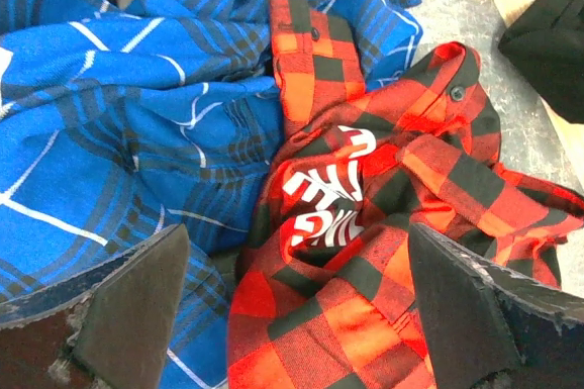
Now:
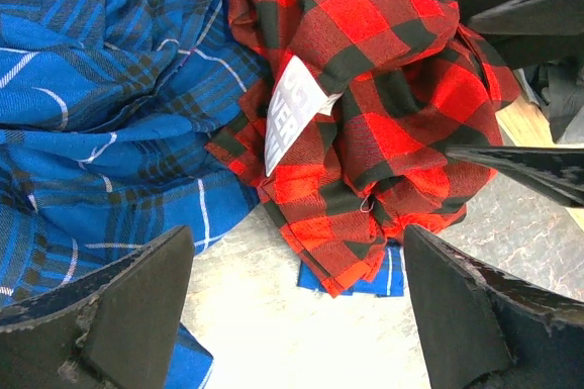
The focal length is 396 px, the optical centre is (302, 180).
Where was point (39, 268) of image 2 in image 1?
[131, 226]
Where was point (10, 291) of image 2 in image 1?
[105, 242]
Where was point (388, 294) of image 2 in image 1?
hidden
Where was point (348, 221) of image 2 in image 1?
hidden
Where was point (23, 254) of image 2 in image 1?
[122, 211]
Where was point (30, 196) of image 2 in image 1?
[135, 157]
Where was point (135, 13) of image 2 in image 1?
[257, 1]
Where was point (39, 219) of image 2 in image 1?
[138, 180]
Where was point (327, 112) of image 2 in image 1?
hidden
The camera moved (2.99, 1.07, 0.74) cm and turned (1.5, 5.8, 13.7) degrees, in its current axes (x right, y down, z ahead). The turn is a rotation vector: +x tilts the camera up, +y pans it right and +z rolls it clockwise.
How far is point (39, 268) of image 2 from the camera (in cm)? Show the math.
In image 1: (131, 226)
Lens distortion: small
Corrected for the turn = (131, 226) rotated by (-1.5, -5.8, -13.7) degrees = (99, 285)
Disparity in x = 99 - 39 = 60 px
Pixels from centre = 99 - 302 = -203 px
Depth = (focal length × move right - pixels from centre × move ahead) / disparity = (396 × 2.99 - (-203) × 0.74) / 60 = (1184.04 - (-150.22)) / 60 = 1334.26 / 60 = 22.2 cm
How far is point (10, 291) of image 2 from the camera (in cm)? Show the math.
In image 1: (105, 242)
Lens distortion: small
Corrected for the turn = (105, 242) rotated by (-1.5, -5.8, -13.7) degrees = (75, 309)
Disparity in x = 75 - 10 = 65 px
Pixels from centre = 75 - 302 = -227 px
Depth = (focal length × move right - pixels from centre × move ahead) / disparity = (396 × 2.99 - (-227) × 0.74) / 65 = (1184.04 - (-167.98)) / 65 = 1352.02 / 65 = 20.8 cm
